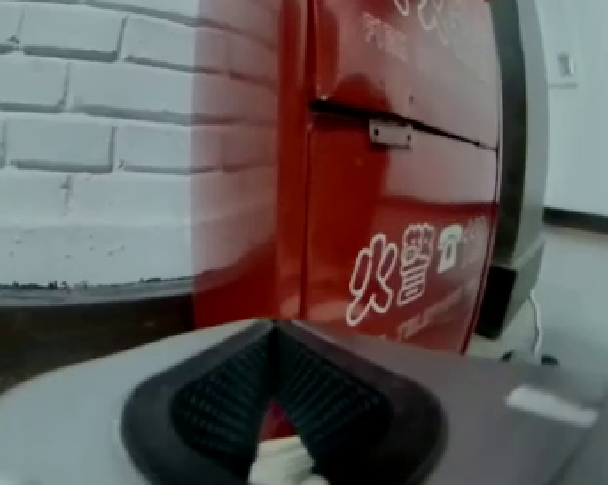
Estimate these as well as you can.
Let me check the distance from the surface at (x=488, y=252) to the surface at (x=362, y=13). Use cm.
about 31.1 cm
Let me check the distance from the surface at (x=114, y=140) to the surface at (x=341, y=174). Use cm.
about 25.7 cm
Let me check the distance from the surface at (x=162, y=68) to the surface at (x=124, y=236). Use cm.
about 20.4 cm
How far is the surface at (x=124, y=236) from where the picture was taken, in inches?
about 10.4 in
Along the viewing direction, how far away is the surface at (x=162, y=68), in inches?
about 9.2 in
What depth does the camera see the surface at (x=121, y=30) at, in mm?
about 193 mm
